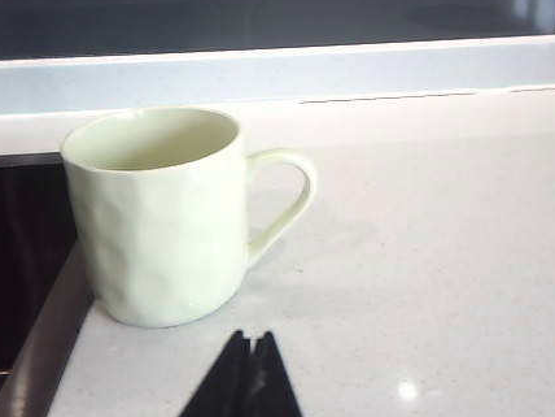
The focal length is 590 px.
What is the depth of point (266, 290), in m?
0.328
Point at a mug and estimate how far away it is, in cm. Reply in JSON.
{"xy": [157, 177], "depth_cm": 26.3}
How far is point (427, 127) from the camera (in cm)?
55.0
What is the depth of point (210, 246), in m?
0.289
